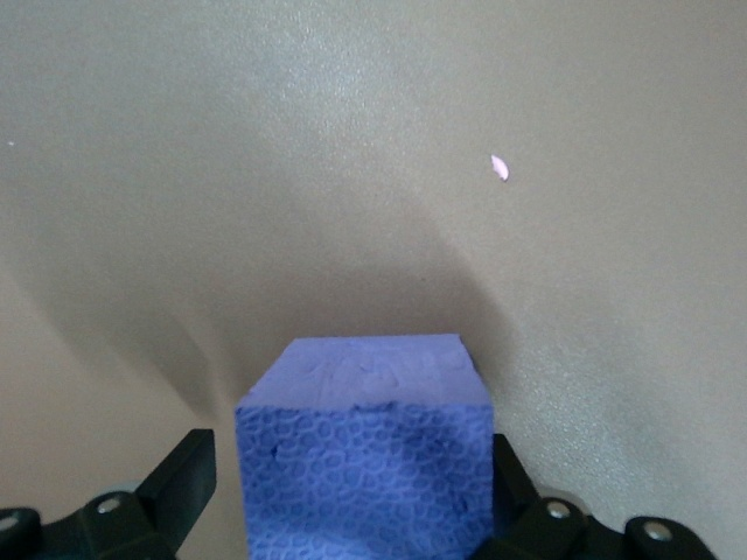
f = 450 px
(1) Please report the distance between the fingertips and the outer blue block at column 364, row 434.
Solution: 69 millimetres
